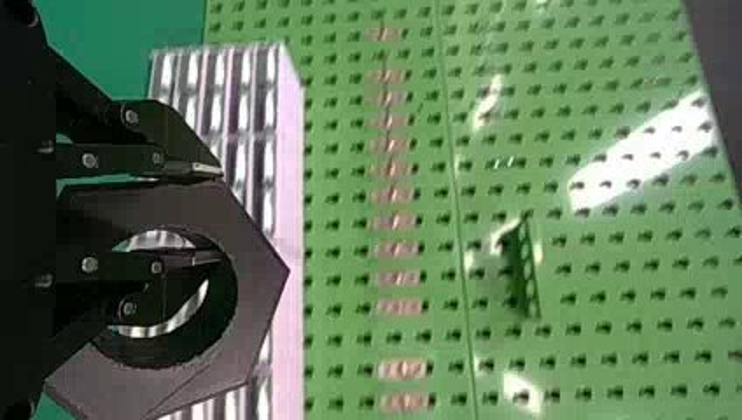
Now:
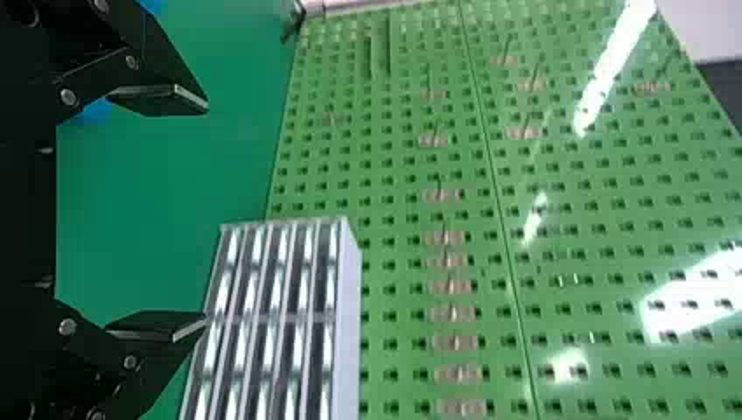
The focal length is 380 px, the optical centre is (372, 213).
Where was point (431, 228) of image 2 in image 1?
[373, 67]
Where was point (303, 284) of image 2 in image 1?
[242, 106]
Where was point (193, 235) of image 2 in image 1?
[120, 54]
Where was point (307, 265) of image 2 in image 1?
[245, 88]
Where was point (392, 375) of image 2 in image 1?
[334, 200]
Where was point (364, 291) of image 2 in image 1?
[307, 127]
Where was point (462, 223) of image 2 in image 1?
[404, 62]
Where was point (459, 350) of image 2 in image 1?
[394, 176]
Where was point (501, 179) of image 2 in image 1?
[445, 19]
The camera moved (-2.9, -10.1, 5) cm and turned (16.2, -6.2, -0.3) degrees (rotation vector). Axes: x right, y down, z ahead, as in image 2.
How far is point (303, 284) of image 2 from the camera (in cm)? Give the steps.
Same point in image 1: (242, 106)
Lens distortion: small
Without the rotation = (242, 106) rotated by (-16.2, 6.2, 0.3) degrees = (291, 217)
Disparity in y = 217 - 284 = -67 px
Pixels from centre = 217 - 213 = 4 px
Depth = (focal length × move down - pixels from centre × move ahead) / disparity = (380 × (-10.1) - 4 × 5) / (-67) = (-3838 - 20) / (-67) = -3858 / (-67) = 57.6 cm
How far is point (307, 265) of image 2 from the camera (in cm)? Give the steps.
Same point in image 1: (245, 88)
Lens distortion: small
Without the rotation = (245, 88) rotated by (-16.2, 6.2, 0.3) degrees = (295, 201)
Disparity in y = 201 - 265 = -64 px
Pixels from centre = 201 - 213 = -12 px
Depth = (focal length × move down - pixels from centre × move ahead) / disparity = (380 × (-10.1) - (-12) × 5) / (-64) = (-3838 - (-60)) / (-64) = -3778 / (-64) = 59.0 cm
